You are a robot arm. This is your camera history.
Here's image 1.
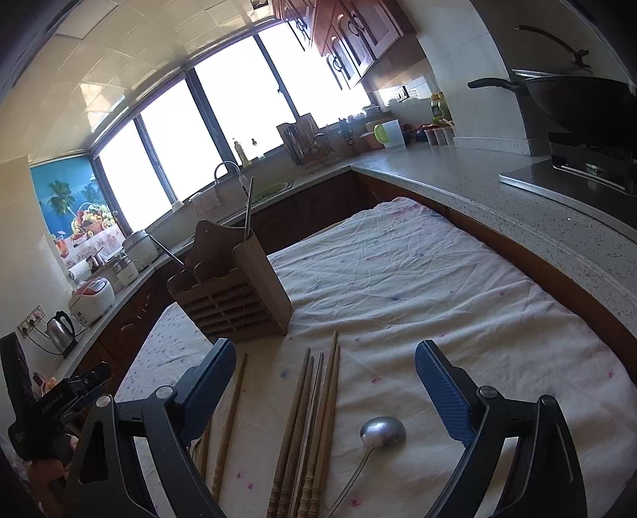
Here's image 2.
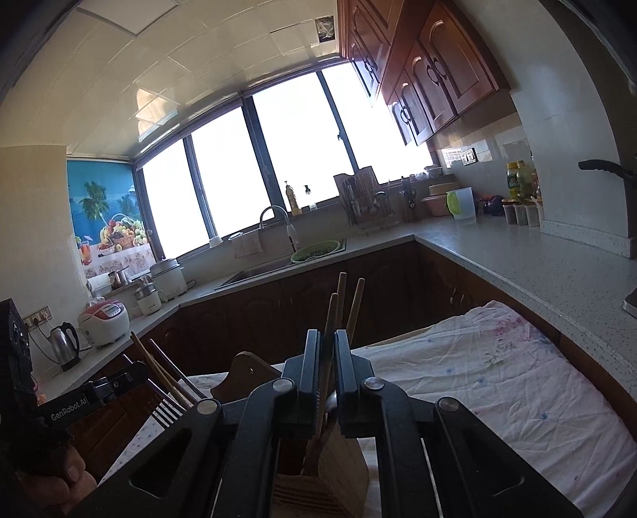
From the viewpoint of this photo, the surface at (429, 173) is 61.0 inches away.
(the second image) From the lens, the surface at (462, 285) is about 26.0 inches away.
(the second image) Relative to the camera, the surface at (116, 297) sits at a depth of 50.9 inches.
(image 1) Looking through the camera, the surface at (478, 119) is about 20.4 inches away.
